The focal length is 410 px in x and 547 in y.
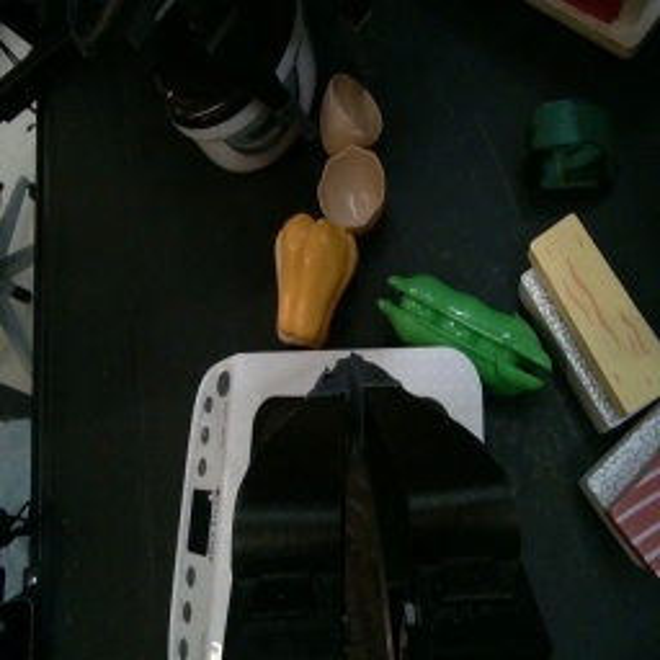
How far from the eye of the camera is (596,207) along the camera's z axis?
0.722 feet

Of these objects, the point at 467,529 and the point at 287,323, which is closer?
the point at 467,529

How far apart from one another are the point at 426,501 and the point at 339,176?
0.205 metres

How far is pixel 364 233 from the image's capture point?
0.833ft

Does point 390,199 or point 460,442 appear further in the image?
point 390,199

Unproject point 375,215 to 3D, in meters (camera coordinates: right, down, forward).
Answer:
(0.026, -0.051, 0.246)

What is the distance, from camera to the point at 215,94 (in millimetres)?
240

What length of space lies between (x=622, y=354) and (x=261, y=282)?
0.691 ft

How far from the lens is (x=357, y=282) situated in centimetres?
25.7

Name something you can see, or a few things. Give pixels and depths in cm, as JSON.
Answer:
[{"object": "white scale", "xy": [223, 519], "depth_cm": 23.1}]

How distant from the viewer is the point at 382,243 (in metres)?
0.258

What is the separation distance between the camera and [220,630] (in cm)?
21.7

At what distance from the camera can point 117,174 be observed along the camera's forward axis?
0.367 m

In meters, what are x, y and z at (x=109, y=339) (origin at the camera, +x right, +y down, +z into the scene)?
(-0.177, 0.007, 0.320)

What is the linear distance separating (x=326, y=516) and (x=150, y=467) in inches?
9.66

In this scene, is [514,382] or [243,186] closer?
[514,382]

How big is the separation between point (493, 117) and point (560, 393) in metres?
0.134

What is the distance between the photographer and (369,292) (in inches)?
9.96
